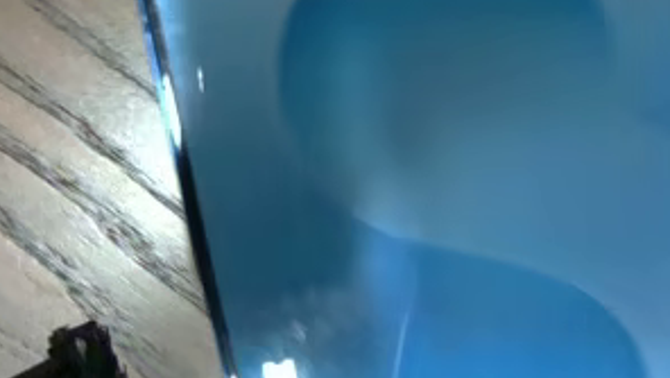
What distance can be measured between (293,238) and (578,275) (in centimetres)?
4.1

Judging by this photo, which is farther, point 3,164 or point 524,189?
point 3,164

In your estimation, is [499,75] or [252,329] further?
[252,329]

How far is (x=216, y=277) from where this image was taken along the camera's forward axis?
0.115 metres

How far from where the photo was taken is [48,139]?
0.383ft

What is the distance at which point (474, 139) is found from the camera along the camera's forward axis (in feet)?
0.319

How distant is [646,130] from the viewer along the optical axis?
0.093 m

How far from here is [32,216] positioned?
0.123 m

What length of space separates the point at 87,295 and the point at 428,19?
0.073 meters

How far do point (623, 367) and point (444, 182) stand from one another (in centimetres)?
4.1

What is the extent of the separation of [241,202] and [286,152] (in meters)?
0.011

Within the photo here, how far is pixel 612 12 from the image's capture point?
0.288 feet

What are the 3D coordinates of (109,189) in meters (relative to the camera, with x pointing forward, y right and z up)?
(0.119, -0.033, 0.000)

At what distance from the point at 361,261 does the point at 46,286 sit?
0.054 meters

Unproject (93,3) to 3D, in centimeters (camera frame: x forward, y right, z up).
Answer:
(10.7, -3.3, 2.6)

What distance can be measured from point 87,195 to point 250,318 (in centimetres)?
3.1

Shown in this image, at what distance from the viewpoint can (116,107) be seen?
11.3cm

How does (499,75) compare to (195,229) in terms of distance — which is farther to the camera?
(195,229)

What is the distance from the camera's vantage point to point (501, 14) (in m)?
0.090

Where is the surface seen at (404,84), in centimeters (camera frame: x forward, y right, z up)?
(9.6, 0.9, 1.4)

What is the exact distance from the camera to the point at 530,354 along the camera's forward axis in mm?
109
